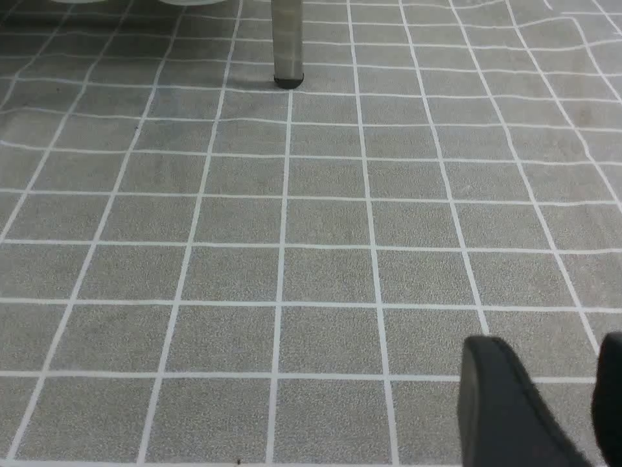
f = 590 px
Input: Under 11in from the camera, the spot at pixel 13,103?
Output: No.
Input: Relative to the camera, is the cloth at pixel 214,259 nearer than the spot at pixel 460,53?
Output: Yes.
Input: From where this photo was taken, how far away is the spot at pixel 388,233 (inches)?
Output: 12.3in.
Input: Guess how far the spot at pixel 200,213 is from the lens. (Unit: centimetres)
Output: 32.6cm.
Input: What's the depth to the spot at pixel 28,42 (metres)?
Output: 0.467m.
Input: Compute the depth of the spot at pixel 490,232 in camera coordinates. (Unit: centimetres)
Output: 31.5cm.
